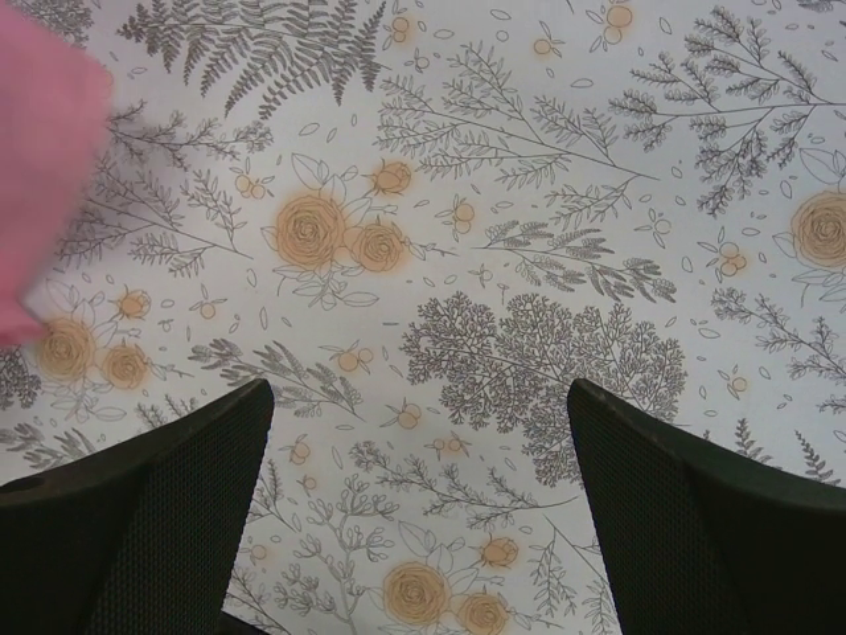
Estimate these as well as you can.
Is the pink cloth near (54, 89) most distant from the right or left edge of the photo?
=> right
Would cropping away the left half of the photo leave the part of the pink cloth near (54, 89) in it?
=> no
